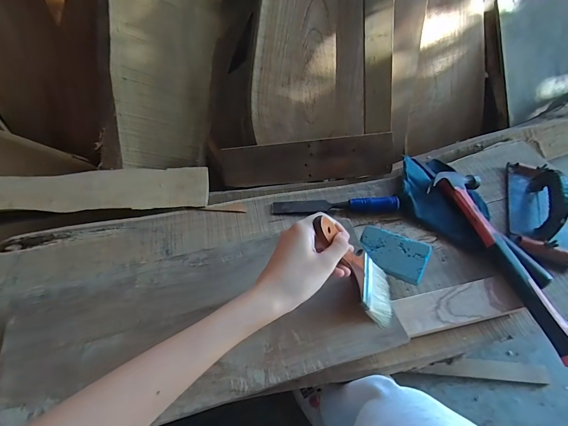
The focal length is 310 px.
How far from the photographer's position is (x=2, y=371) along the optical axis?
13.71 inches

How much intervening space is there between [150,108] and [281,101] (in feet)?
0.808

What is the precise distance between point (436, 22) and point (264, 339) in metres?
0.773

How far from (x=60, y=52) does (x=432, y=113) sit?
0.795 m

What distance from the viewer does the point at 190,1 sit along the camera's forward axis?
0.531 m

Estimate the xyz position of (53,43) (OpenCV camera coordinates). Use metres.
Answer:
(-0.402, -0.296, 0.537)

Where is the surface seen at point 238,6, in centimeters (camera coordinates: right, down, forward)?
(-8.4, -38.2, 56.9)

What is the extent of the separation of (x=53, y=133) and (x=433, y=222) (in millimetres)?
731

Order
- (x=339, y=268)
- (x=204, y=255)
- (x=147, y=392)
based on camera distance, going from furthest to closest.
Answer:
(x=204, y=255) → (x=339, y=268) → (x=147, y=392)

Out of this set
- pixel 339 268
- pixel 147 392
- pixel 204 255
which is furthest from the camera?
pixel 204 255

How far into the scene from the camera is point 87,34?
51.3 centimetres

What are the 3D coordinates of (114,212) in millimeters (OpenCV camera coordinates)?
(-293, 0, 532)

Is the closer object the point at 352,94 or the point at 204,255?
the point at 204,255

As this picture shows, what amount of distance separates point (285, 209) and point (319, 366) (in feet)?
0.858

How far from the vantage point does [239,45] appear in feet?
1.955

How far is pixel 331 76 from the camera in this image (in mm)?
606

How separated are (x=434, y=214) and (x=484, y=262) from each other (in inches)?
4.31

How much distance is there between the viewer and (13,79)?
571mm

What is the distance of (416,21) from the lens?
2.153 feet

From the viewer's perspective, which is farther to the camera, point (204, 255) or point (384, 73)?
point (384, 73)

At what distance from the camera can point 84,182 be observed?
55.9 centimetres

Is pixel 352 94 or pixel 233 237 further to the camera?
pixel 352 94

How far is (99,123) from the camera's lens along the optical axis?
0.568 meters
